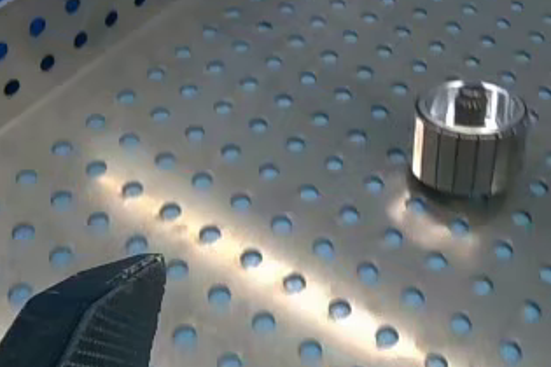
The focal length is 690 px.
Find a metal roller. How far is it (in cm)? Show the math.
Pixel: (471, 123)
Edge pixels: (466, 197), (475, 82)
Size in pixels = sqrt((475 - 466)**2 + (197 - 82)**2) = 115 px
Actual size ~ 3.9 cm
Distance = focal length * actual size / size in pixels = 690 * 3.9 / 115 = 23.4 cm
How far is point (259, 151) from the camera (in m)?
0.251
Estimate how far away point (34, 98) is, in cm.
25.4
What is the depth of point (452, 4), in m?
0.320
